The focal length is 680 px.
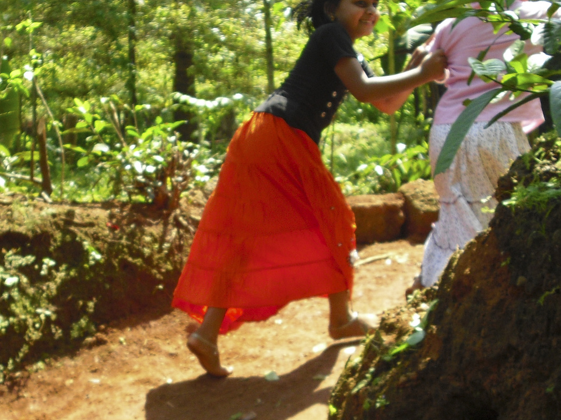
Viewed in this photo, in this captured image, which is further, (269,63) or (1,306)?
(269,63)

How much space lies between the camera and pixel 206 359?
10.4 ft

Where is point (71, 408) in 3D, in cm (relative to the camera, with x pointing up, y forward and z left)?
(-92, 325, 97)

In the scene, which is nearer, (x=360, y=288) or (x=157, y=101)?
(x=360, y=288)

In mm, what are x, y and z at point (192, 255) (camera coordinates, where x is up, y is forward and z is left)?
(-208, 3195, 402)

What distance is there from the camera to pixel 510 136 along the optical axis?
120 inches

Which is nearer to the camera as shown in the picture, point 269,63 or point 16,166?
point 16,166

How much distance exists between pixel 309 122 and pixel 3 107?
2.32 m

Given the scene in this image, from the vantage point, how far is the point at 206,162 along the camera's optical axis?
460cm

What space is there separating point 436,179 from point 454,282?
1.50 m

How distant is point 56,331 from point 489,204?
2.28 m

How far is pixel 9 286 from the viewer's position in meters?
3.53

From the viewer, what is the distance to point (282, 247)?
10.1 feet

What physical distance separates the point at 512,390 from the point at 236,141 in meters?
1.93

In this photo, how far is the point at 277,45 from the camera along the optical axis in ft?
19.9

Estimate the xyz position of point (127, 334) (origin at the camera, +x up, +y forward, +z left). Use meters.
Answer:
(-0.69, 3.83, 0.84)

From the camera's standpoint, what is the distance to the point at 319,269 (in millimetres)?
3103

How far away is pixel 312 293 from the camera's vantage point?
3113mm

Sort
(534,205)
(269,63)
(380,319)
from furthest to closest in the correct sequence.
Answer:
1. (269,63)
2. (380,319)
3. (534,205)

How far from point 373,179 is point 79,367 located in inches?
118

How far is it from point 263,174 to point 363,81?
614mm

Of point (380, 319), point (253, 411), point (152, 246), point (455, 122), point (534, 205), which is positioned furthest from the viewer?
point (152, 246)

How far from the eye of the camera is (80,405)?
3265 mm
